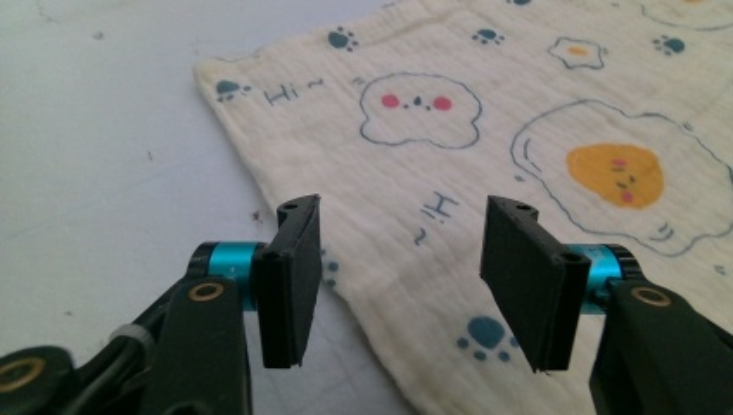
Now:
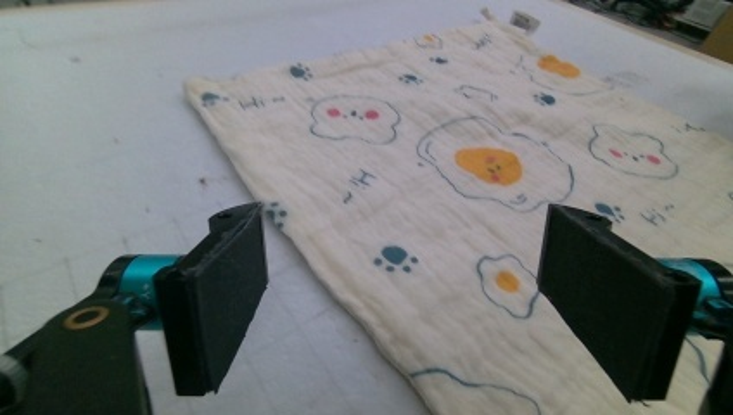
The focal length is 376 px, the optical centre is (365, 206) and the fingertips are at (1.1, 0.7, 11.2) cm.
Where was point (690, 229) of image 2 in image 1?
out of view
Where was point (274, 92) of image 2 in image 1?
[309, 74]
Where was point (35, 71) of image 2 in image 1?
[56, 56]
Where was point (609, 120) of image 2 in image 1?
out of view
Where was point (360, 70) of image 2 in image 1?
[420, 28]
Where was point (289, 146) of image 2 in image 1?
[333, 158]
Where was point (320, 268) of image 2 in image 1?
[386, 352]
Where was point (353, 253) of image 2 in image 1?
[429, 328]
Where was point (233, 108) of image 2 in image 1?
[257, 103]
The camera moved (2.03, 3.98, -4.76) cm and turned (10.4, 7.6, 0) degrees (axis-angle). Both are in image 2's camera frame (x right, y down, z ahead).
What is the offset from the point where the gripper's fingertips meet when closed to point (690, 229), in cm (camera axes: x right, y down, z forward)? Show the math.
Match in image 1: out of view, so can't triangulate
Depth ~ 20.2 cm
Right of the camera ~ 17.7 cm
Down from the camera ~ 1.3 cm
Offset = (right, down, depth) - fingertips = (17.7, 1.3, 20.2) - (1.1, 0.7, 11.2) = (16.6, 0.6, 9.0) cm
If I closed now, would that point be between the fingertips? no
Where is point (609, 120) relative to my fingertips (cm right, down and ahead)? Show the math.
Match in image 1: out of view, so can't triangulate
Depth ~ 27.9 cm
Right of the camera ~ 18.3 cm
Down from the camera ~ -6.5 cm
Offset = (right, down, depth) - fingertips = (18.3, -6.5, 27.9) - (1.1, 0.7, 11.2) = (17.2, -7.2, 16.7) cm
If I closed now, would that point be between the fingertips? no
